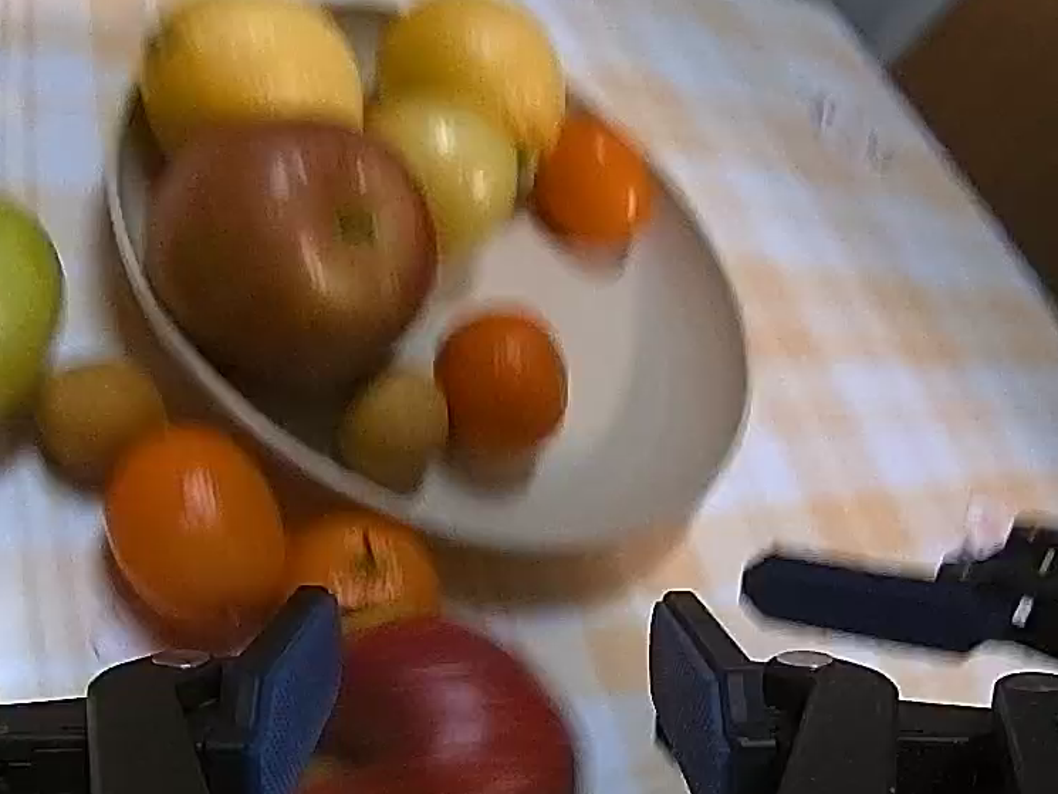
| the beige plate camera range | 13.1 inches |
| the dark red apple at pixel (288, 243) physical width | 2.5 inches |
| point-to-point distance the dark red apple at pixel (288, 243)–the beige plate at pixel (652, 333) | 6.1 inches |
